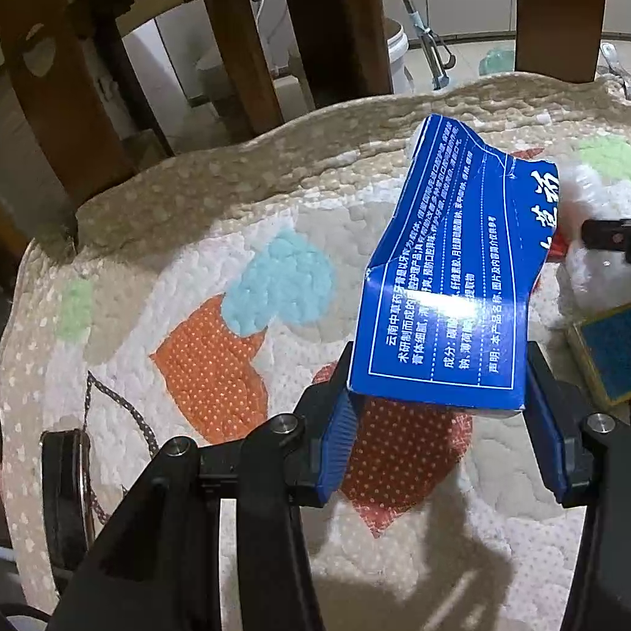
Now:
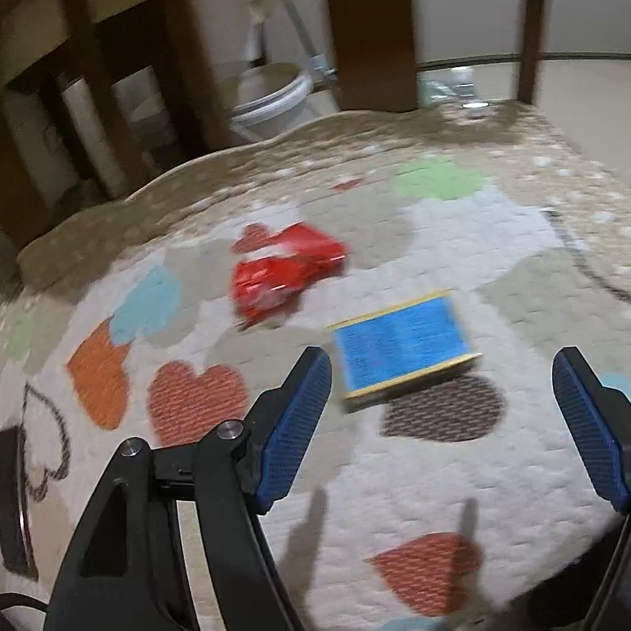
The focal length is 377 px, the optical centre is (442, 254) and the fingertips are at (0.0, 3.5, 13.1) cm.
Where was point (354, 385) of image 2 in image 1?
[616, 390]
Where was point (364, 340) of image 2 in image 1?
[619, 336]
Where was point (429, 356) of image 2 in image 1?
out of view
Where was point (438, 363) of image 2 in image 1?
out of view
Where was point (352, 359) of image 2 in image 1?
[609, 359]
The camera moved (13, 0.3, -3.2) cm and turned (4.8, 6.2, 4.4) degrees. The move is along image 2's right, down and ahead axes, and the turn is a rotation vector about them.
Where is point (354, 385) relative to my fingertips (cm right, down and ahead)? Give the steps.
Same point in image 1: (616, 390)
Lens distortion: too large to triangulate
Depth by eye: about 21.0 cm
Right of the camera: about -5.2 cm
Down from the camera: about 7.8 cm
From the fingertips = (right, down, depth) - fingertips = (-5.2, 7.8, 21.0) - (0.0, 3.5, 13.1) = (-5.2, 4.3, 7.9) cm
Between the fingers? no
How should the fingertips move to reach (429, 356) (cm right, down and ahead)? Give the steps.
Same point in image 1: out of view, so can't triangulate
Depth by eye: about 22.2 cm
Right of the camera: about -0.8 cm
Down from the camera: about 6.2 cm
From the fingertips = (right, down, depth) - fingertips = (-0.8, 6.2, 22.2) - (0.0, 3.5, 13.1) = (-0.8, 2.7, 9.1) cm
Between the fingers? no
